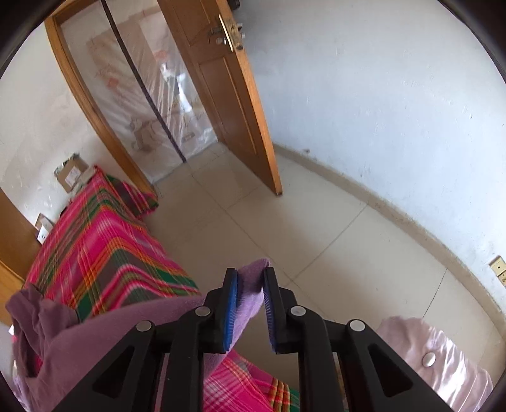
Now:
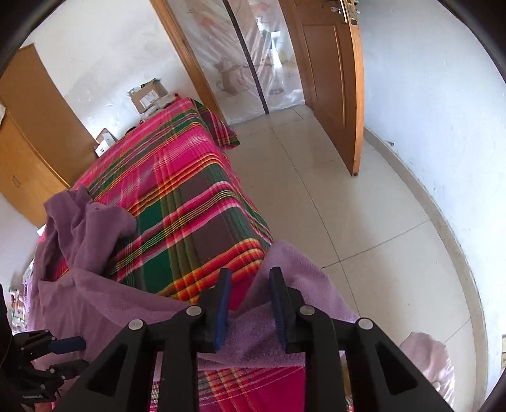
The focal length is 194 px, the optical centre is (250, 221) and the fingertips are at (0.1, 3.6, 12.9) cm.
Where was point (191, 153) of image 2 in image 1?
[101, 241]
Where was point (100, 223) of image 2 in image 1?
[51, 322]
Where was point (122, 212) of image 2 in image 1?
[64, 309]
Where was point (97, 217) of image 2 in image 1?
[47, 318]
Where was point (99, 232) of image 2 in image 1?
[53, 330]
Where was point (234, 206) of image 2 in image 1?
[135, 287]
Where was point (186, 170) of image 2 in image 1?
[100, 259]
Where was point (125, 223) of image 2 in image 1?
[68, 318]
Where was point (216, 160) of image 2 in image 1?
[119, 244]
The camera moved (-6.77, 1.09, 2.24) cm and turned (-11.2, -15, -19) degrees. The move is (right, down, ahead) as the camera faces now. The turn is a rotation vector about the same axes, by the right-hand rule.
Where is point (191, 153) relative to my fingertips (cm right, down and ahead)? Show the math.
Match in image 1: (101, 241)
Lens distortion: too large to triangulate
Depth ≈ 25.4 cm
Right of the camera ≈ -8.4 cm
Down from the camera ≈ -9.7 cm
Offset = (right, down, depth) − fingertips = (-8.4, -9.7, 25.4) − (0.1, 3.6, 12.9) = (-8.5, -13.3, 12.5) cm
Is that point where the fingertips would close? no
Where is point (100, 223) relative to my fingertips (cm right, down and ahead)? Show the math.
Match in image 1: (51, 322)
Lens distortion: too large to triangulate
Depth ≈ 17.5 cm
Right of the camera ≈ -17.5 cm
Down from the camera ≈ 0.2 cm
Offset = (right, down, depth) − fingertips = (-17.5, 0.2, 17.5) − (0.1, 3.6, 12.9) = (-17.6, -3.4, 4.6) cm
Is that point where the fingertips would close? no
